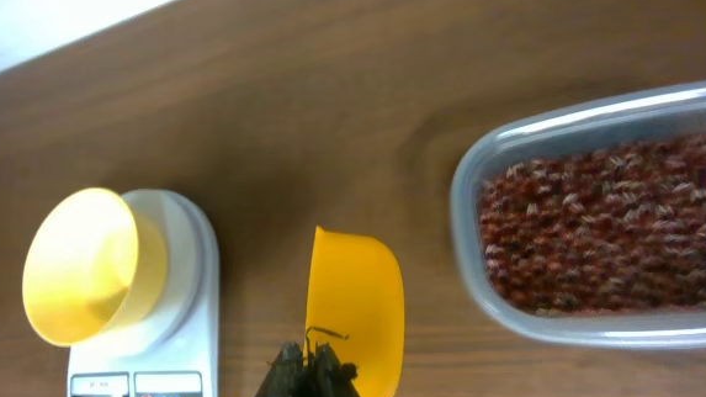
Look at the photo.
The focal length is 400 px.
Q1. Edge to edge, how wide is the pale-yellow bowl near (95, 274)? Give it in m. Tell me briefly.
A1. 0.119 meters

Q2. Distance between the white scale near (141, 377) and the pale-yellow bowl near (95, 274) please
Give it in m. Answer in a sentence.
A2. I'd say 0.098 meters.

